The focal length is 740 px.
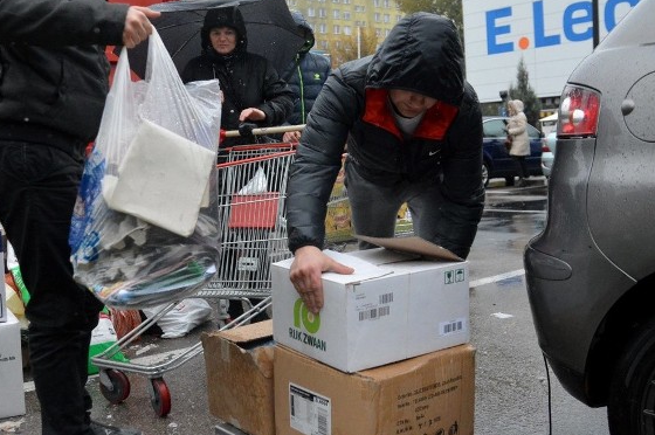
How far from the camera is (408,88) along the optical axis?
8.39 ft

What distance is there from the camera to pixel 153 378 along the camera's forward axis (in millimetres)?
3403

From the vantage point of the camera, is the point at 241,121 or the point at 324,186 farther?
the point at 241,121

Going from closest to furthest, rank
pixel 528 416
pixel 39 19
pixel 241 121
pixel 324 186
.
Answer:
1. pixel 39 19
2. pixel 324 186
3. pixel 528 416
4. pixel 241 121

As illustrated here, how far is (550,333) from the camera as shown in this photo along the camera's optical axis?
235 cm

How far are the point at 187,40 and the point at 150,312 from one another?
6.99 feet

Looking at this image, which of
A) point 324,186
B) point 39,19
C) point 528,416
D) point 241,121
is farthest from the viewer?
point 241,121

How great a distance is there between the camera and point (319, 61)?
689cm

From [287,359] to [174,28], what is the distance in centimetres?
374

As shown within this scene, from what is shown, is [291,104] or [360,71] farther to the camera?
[291,104]

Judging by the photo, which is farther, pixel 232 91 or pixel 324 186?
pixel 232 91

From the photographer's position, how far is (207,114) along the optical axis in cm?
262

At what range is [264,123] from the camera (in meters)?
4.79

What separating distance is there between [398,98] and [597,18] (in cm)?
1921

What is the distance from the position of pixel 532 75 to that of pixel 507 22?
2.73 m

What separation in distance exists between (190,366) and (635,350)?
105 inches

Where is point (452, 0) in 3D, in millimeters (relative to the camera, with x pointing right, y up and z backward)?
(7658, 13380, -45448)

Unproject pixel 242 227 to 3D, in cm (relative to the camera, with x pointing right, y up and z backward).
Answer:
(-42, -5, -360)

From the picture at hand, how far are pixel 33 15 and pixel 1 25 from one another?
4.2 inches

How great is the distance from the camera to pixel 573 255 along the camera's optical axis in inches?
89.3

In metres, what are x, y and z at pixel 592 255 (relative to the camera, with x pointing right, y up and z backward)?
(0.77, -0.11, -2.22)

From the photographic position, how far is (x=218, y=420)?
3.13m

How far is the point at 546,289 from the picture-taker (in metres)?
2.36
